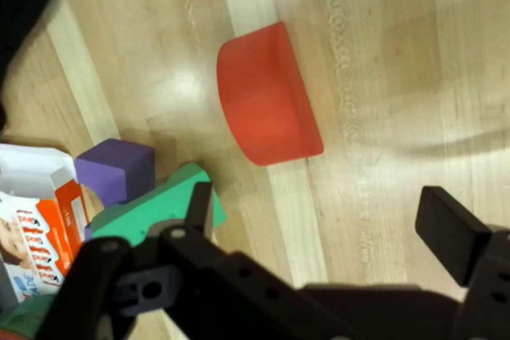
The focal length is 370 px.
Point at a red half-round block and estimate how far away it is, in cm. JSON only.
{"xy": [265, 97], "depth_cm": 18.7}
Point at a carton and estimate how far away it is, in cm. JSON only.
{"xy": [39, 228], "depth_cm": 29.8}
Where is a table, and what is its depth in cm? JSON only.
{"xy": [508, 74], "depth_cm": 18.6}
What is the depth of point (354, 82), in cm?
21.0
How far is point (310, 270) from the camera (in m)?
0.270
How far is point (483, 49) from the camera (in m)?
0.185
